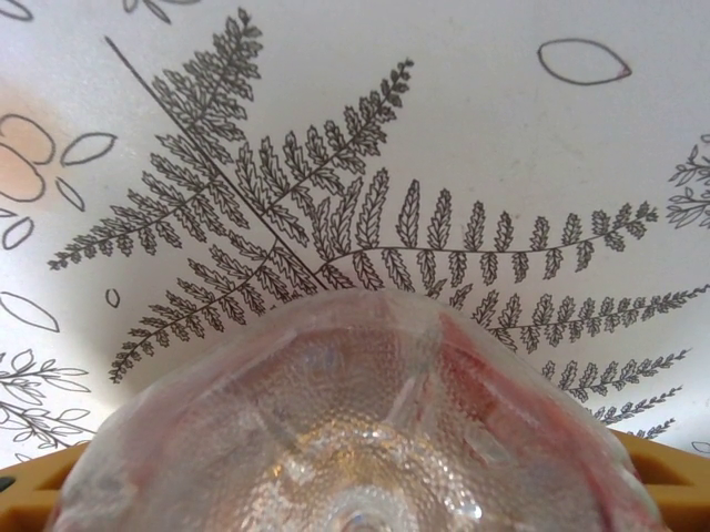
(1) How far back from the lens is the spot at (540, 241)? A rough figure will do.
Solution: 7 centimetres
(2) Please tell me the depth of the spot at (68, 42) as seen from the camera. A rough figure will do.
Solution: 5 centimetres
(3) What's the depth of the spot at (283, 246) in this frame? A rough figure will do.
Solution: 7 centimetres
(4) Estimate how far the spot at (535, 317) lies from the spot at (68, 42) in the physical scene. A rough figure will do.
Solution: 8 centimetres
